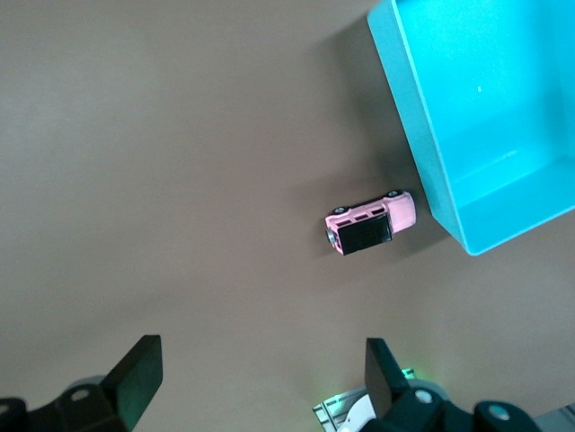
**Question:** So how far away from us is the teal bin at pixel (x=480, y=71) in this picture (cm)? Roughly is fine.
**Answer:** 45

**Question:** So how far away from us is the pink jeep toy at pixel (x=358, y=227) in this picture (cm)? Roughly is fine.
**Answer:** 46

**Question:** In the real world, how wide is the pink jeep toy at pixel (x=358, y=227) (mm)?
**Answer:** 60

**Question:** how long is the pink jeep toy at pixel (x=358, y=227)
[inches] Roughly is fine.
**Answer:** 5

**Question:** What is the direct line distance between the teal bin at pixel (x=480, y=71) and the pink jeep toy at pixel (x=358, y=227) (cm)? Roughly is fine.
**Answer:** 26

